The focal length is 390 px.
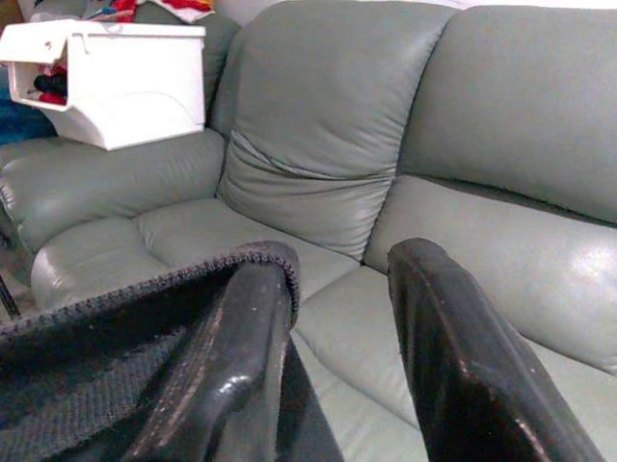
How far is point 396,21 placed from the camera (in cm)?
80.8

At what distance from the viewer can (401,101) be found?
828 millimetres

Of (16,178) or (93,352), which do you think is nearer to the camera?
(93,352)

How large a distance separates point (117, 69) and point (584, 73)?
933 millimetres

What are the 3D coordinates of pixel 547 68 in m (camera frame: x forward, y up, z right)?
(0.671, 0.277, 0.417)

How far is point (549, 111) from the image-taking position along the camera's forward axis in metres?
0.673

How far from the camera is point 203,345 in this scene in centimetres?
6.2

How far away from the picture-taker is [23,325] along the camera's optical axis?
7.4 cm

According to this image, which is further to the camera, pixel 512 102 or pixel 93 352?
pixel 512 102

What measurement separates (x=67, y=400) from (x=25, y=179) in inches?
37.00

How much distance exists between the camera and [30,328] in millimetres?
75

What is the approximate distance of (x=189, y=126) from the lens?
1078 mm

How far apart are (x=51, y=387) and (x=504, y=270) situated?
74.9cm

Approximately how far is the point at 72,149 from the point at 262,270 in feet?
3.378

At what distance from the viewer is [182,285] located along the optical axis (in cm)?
8.9

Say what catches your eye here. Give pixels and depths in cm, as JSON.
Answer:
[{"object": "white plastic bin", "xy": [116, 81], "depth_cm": 88.8}]

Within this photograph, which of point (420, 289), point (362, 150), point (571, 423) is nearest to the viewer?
point (571, 423)

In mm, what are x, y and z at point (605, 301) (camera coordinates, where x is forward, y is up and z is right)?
(641, -124, 496)
